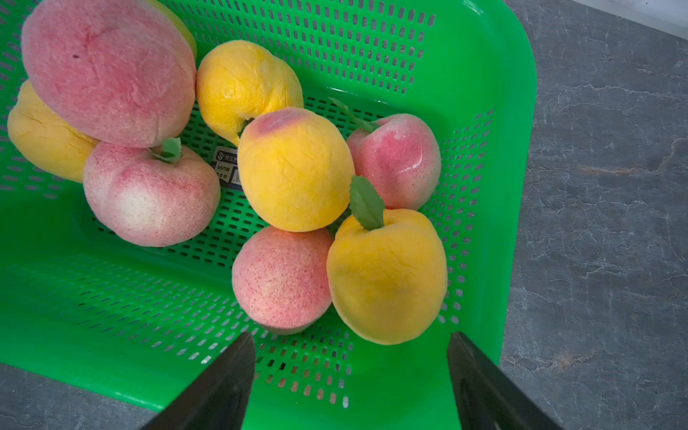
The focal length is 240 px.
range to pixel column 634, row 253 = 22.7 centimeters
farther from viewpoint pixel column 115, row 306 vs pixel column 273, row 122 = pixel column 115, row 306
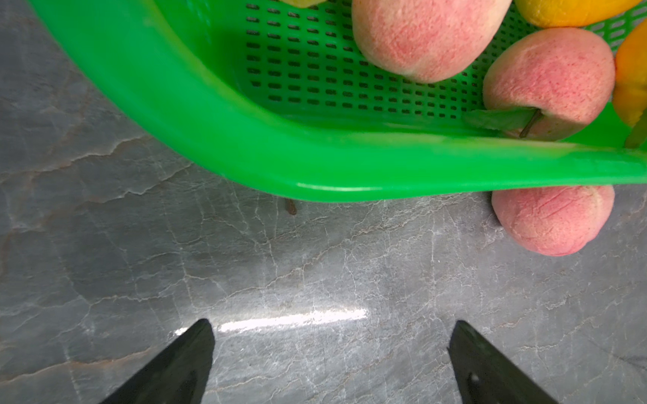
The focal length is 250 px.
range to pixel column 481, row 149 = 8.0 centimeters
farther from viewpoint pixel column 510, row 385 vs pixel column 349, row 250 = pixel column 349, row 250
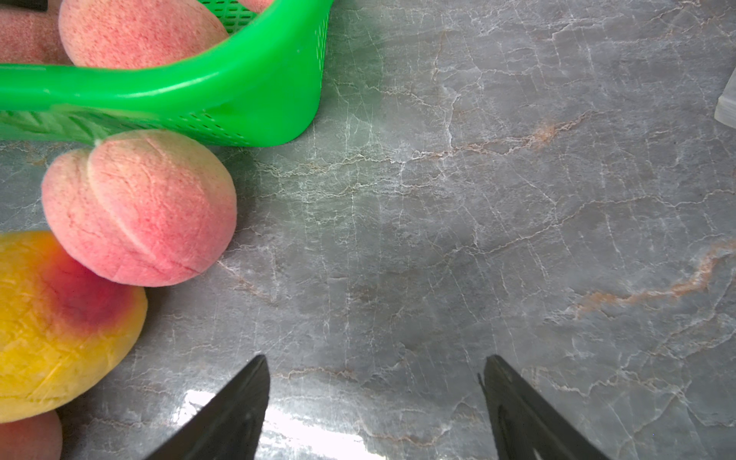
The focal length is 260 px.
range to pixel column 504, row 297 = 15.1 centimeters
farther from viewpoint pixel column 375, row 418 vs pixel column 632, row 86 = pixel column 632, row 86
